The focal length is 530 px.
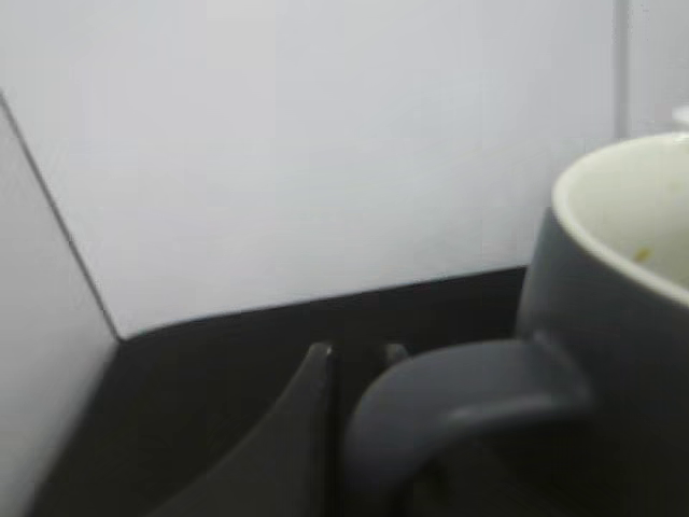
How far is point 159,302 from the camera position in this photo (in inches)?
16.50

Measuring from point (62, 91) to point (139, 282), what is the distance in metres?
0.15

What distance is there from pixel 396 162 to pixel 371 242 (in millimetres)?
66

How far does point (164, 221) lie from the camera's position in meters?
0.39

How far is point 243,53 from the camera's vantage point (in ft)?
1.10

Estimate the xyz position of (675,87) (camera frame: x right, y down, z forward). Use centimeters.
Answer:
(20.7, -9.6, 33.4)

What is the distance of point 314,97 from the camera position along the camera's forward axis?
1.143ft

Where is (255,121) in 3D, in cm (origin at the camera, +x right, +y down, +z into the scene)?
(-5.9, -8.0, 35.4)

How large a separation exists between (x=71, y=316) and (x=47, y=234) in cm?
6.0

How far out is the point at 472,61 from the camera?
0.33m

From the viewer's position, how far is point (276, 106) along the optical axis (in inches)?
13.78

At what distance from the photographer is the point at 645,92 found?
0.34 metres

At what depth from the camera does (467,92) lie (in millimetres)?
344

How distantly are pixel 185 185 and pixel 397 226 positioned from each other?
0.511 feet

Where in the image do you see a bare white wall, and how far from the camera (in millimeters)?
(324,141), 363 millimeters
